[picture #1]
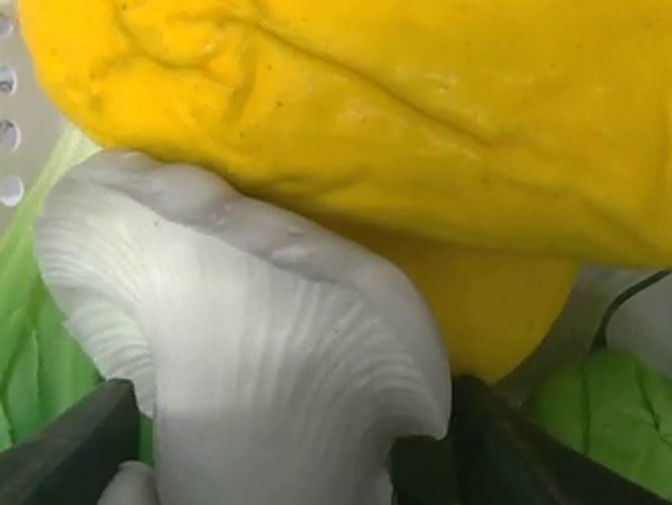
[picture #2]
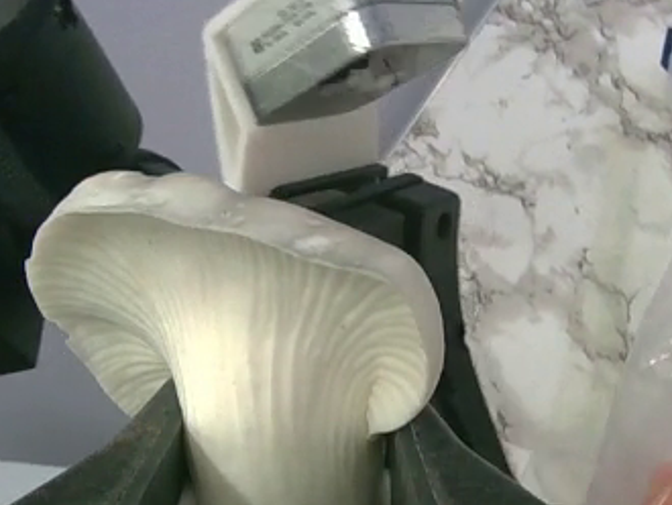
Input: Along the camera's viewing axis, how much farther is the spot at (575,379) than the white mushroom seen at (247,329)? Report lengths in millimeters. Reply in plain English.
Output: From the camera, the spot at (575,379) is more distant than the white mushroom seen at (247,329) by 371 millimeters.
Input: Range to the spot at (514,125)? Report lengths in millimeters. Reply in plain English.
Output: Relative to the camera, the spot at (514,125) sits at a depth of 620 millimeters.
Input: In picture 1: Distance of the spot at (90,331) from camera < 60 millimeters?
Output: No.
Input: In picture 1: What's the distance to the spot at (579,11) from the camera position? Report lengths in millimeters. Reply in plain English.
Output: In camera coordinates, the spot at (579,11) has a depth of 91 millimeters.
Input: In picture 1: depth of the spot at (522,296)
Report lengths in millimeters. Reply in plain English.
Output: The spot at (522,296) lies at roughly 124 millimeters from the camera.
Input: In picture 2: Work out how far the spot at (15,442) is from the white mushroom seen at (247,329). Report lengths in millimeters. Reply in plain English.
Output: distance from the spot at (15,442) to the white mushroom seen at (247,329) is roughly 740 millimeters
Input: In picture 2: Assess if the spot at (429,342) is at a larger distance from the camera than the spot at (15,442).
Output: No.
